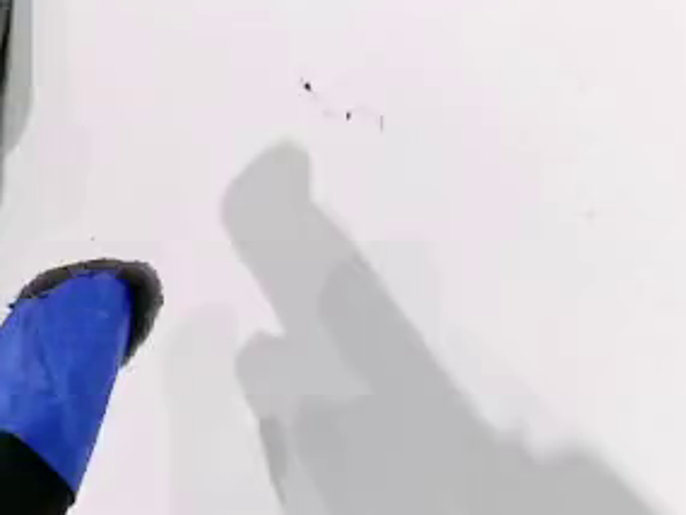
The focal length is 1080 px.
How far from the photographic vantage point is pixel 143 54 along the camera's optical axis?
6.94 inches

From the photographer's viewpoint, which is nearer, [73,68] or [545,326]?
[545,326]

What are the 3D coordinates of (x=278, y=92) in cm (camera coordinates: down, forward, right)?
(-2.3, 15.1, -0.9)

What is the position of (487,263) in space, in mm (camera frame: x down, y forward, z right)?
(1, 124, 16)

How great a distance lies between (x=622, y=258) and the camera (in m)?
0.11

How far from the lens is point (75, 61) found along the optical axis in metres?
0.19

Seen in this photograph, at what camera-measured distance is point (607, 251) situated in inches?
4.50

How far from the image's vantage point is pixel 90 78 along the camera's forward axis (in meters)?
0.19

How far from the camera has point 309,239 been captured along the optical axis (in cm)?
14.5

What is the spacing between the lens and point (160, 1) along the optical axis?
0.17 m

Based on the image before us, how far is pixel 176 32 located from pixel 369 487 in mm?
78

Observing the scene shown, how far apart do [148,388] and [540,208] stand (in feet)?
0.24

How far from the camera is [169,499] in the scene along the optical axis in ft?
0.53

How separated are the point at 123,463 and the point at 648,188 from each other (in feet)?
0.31

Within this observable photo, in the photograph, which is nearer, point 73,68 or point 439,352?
point 439,352

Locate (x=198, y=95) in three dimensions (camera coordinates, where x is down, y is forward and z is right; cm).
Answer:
(-2.5, 16.4, -2.2)

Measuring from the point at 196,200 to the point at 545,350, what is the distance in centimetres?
6.3

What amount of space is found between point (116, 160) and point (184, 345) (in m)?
0.04

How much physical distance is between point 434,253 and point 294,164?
0.03 metres

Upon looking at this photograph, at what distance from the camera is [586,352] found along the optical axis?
0.12 meters
